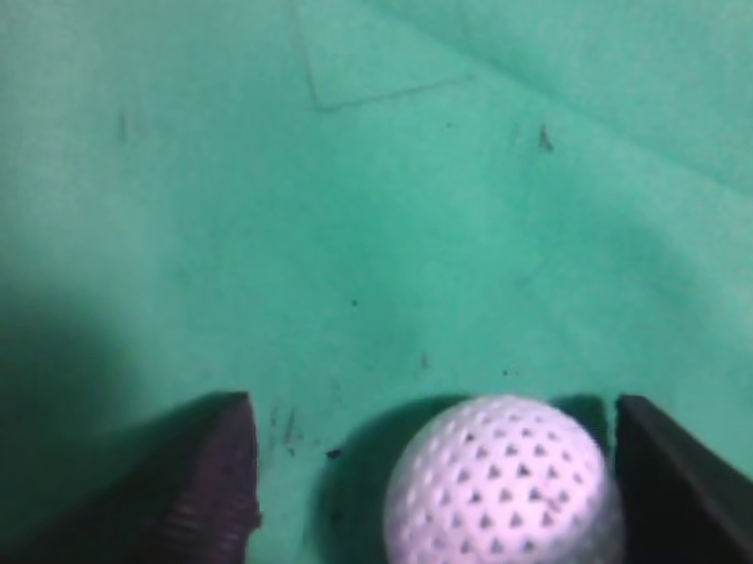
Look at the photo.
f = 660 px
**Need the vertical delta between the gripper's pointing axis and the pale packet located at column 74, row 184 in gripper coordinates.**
I can't tell, because I don't see any pale packet.

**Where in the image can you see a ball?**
column 503, row 501

